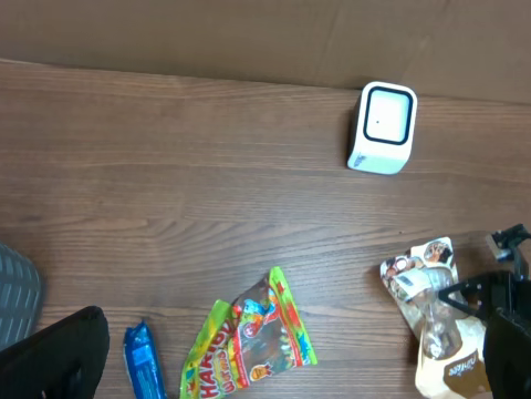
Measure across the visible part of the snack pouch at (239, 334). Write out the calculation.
True span ≈ 14.9 cm
Edge pixels: (189, 353), (298, 314)
Span in pixels = √((298 − 189)² + (353 − 314)²) = 116 px
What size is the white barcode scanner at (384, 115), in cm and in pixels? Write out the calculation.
True span ≈ 13.8 cm
Edge pixels: (376, 172), (389, 83)
Span in pixels = √((389 − 376)² + (172 − 83)²) = 90 px
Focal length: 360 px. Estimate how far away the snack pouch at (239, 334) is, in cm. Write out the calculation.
Distance from the camera = focal length × true span ÷ span in pixels = 360 × 14.9 ÷ 116 = 46.2 cm
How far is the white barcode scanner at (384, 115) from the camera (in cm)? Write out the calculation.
Distance from the camera = focal length × true span ÷ span in pixels = 360 × 13.8 ÷ 90 = 55.2 cm
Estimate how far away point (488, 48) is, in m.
0.562
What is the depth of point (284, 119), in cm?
61.1
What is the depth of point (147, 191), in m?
0.538
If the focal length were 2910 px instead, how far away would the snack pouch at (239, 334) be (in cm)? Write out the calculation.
Distance from the camera = focal length × true span ÷ span in pixels = 2910 × 14.9 ÷ 116 = 373.8 cm
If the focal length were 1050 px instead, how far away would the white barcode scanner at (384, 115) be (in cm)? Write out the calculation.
Distance from the camera = focal length × true span ÷ span in pixels = 1050 × 13.8 ÷ 90 = 161.0 cm
